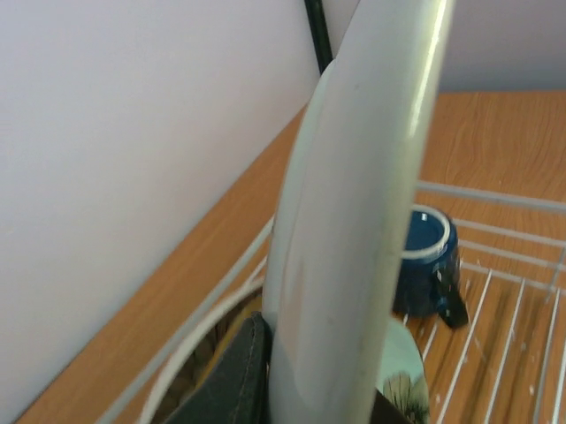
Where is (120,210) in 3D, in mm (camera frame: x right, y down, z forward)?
(-240, -4, 520)

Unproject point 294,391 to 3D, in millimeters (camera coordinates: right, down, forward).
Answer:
(2, 31, 60)

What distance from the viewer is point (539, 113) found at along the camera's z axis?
57.9 centimetres

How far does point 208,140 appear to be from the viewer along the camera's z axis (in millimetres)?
631

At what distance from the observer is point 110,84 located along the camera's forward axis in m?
0.472

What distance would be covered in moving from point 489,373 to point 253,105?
0.592 metres

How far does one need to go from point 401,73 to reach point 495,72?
804mm

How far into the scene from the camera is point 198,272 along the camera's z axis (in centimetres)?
54.1

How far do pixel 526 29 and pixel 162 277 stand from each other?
30.49 inches

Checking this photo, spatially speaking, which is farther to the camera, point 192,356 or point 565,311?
point 565,311

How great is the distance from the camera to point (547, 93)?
2.009 ft

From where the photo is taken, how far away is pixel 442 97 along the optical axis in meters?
0.703

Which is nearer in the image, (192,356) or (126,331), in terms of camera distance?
(192,356)

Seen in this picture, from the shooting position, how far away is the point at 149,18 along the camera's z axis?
0.499 meters

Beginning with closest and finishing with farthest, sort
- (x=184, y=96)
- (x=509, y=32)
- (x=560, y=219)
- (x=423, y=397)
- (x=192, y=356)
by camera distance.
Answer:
(x=192, y=356) → (x=423, y=397) → (x=560, y=219) → (x=184, y=96) → (x=509, y=32)

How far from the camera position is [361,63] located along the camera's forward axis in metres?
0.059

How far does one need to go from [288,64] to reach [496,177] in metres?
0.491
